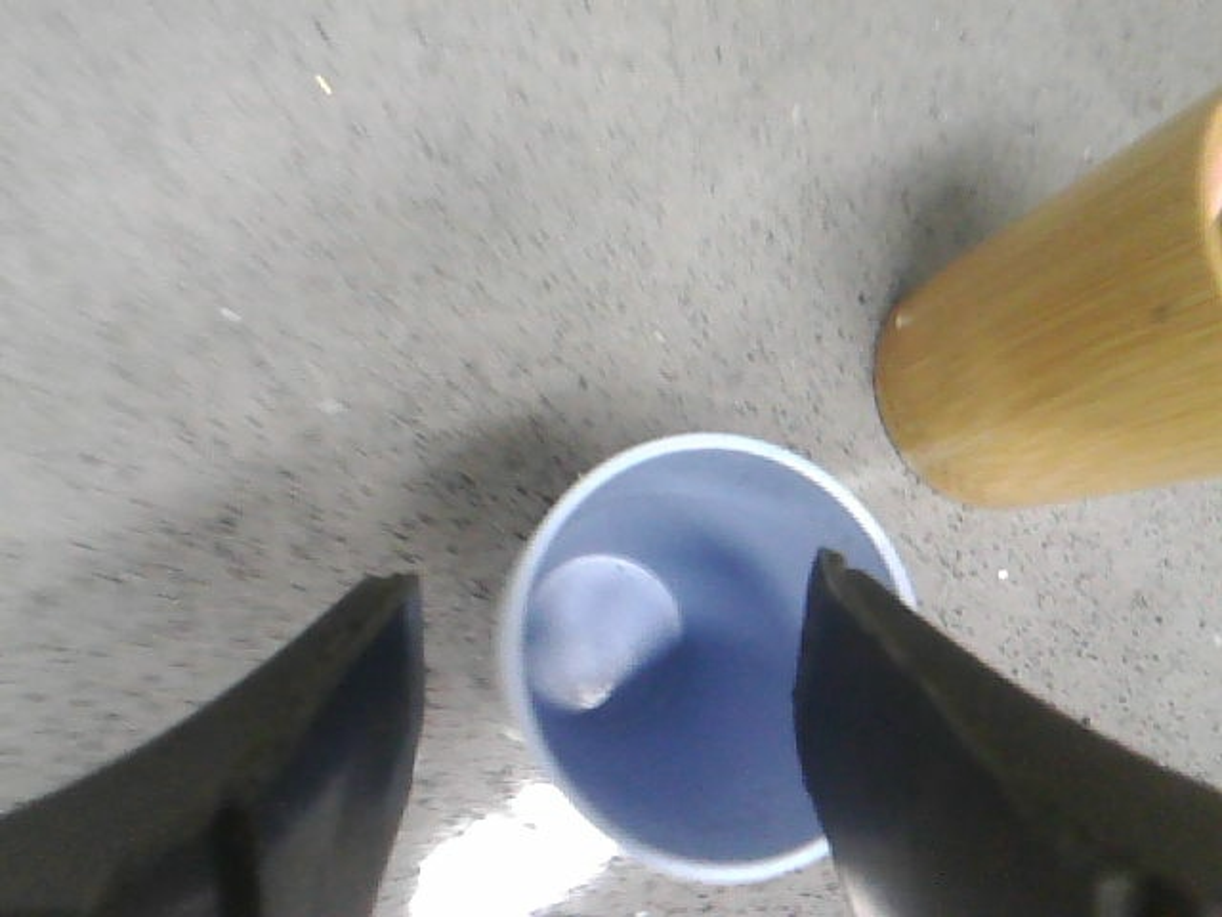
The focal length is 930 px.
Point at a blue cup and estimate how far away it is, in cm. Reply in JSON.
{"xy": [655, 597], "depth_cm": 26.4}
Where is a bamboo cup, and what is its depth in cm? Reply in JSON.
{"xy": [1051, 371], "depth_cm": 22.2}
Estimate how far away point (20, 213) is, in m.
0.26
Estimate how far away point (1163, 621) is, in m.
0.31
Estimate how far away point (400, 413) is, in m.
0.27
